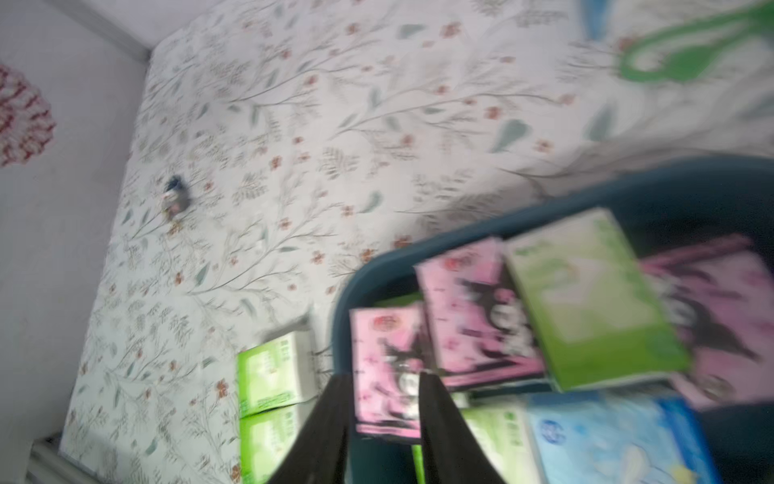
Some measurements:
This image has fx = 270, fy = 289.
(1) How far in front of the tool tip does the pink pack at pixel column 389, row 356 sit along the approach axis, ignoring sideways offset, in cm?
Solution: 5.5 centimetres or so.
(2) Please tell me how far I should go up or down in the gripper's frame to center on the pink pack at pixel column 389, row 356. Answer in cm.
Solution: The gripper should go 4.6 centimetres down.
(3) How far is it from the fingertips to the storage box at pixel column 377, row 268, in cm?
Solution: The gap is 9.2 centimetres.
